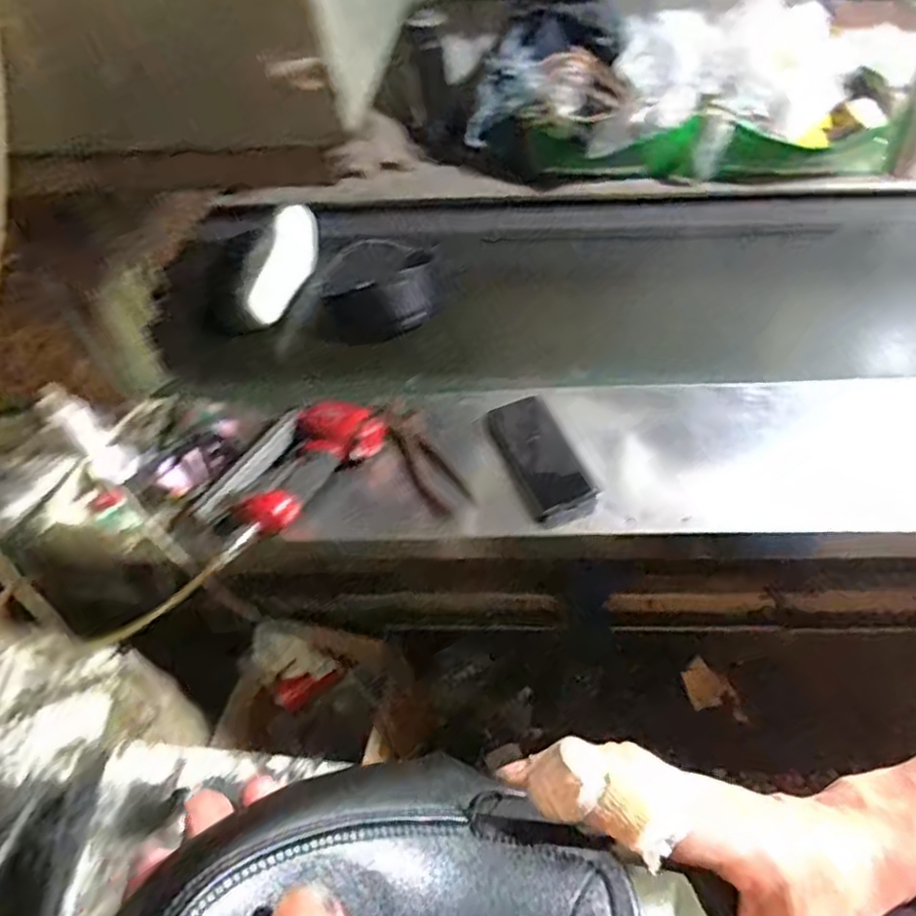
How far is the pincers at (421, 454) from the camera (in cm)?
88.2
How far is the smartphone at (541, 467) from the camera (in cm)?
87.0
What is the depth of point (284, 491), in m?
0.827
